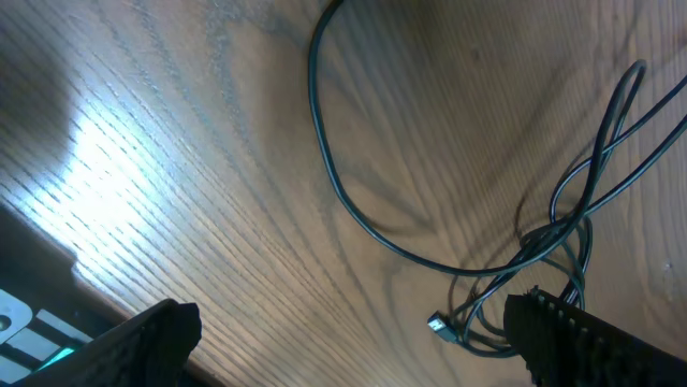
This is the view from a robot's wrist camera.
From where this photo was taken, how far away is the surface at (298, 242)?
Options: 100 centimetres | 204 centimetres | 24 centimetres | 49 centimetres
24 centimetres
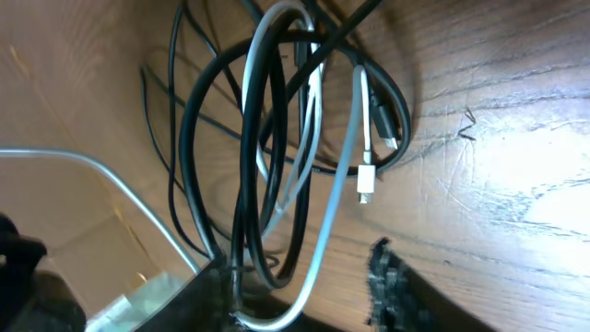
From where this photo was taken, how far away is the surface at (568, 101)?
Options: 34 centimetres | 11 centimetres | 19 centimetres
11 centimetres
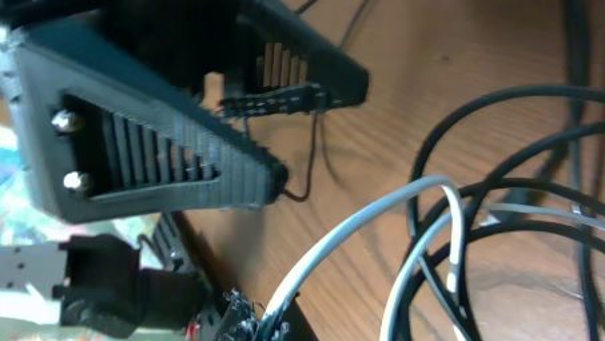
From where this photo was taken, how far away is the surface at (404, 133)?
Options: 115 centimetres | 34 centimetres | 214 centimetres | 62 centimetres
34 centimetres
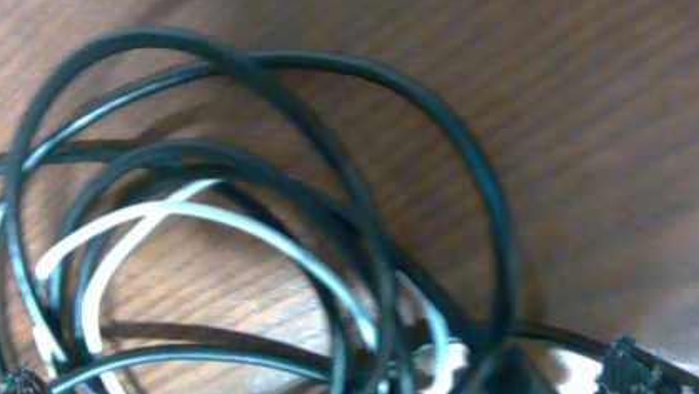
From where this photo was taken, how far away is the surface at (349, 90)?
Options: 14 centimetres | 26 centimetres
14 centimetres
